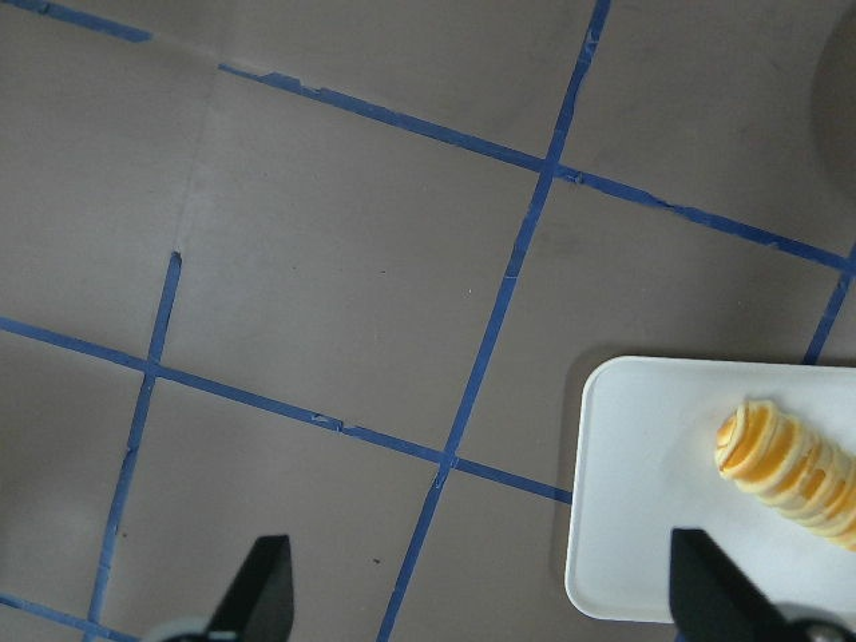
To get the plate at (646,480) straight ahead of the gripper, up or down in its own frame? Down.
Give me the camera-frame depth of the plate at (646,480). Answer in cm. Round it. 49 centimetres.
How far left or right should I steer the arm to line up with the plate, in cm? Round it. Right 15 centimetres.
